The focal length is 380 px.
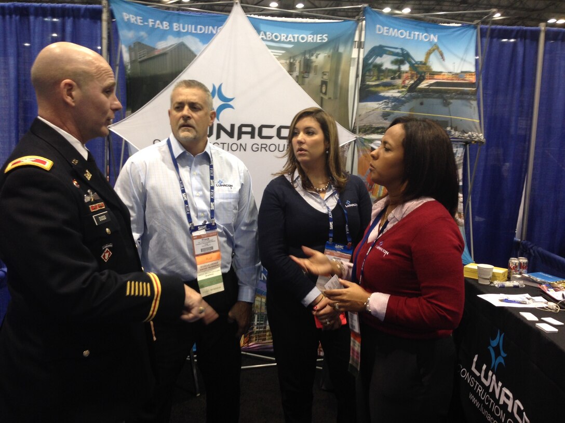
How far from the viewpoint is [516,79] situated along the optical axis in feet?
11.0

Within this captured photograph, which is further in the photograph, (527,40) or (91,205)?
(527,40)

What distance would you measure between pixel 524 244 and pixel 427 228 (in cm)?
282

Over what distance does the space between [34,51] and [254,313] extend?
8.87 ft

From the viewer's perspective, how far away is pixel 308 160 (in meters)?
1.87

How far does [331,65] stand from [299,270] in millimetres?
1636

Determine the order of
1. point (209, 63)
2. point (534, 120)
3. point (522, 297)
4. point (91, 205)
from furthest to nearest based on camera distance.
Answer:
point (534, 120), point (209, 63), point (522, 297), point (91, 205)

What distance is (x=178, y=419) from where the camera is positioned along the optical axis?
2.29 meters

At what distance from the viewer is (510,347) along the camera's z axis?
1782 mm

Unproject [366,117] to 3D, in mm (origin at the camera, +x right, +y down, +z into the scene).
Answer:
(599, -670, 2729)

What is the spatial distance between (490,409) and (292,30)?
2.55m

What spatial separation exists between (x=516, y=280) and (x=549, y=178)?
5.52ft

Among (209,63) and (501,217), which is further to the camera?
(501,217)

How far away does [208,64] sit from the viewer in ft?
8.11

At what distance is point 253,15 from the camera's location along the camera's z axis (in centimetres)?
275

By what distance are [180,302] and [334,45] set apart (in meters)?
2.18

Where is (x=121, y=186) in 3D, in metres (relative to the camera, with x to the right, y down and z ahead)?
(-0.72, -0.11, 1.70)

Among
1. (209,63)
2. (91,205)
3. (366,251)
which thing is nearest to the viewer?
(91,205)

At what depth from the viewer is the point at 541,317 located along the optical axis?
1.75 m

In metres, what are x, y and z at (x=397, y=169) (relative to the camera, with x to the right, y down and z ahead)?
(0.40, -0.15, 1.33)

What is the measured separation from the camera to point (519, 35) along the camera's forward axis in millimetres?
3318

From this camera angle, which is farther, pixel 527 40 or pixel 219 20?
pixel 527 40
